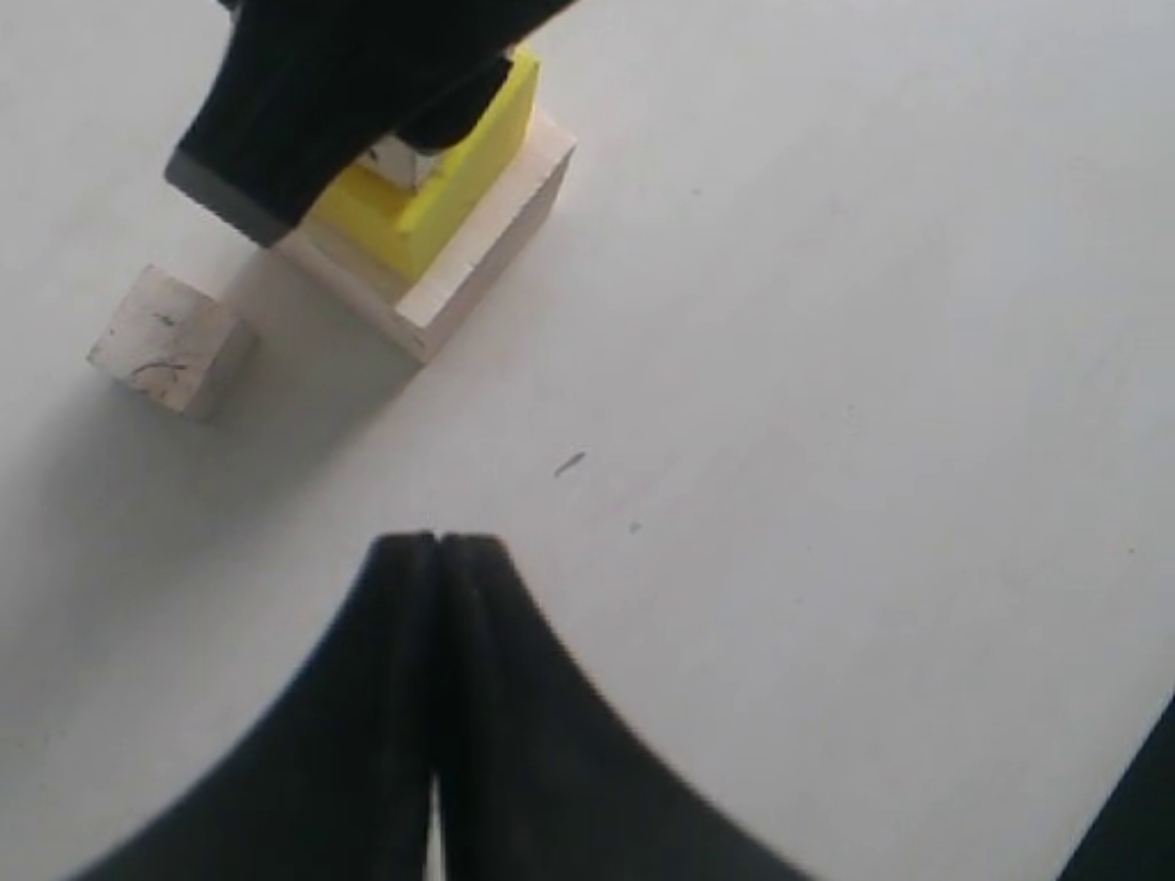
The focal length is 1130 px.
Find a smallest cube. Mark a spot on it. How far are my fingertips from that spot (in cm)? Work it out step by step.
Where the fingertips would meet: pixel (452, 618), depth ~ 12.0 cm
Smallest cube: pixel (173, 345), depth ~ 38.7 cm
Ahead = object depth - fingertip depth = 38.7 - 12.0 = 26.7 cm
Right of the fingertips ~ -9.2 cm
Down from the fingertips ~ -2.2 cm
Distance = sqrt(ahead**2 + right**2 + down**2) = sqrt(26.7**2 + (-9.2)**2 + (-2.2)**2) = 28.3 cm
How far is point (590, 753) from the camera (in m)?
0.077
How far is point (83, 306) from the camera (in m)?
0.428
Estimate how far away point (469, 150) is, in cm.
29.0
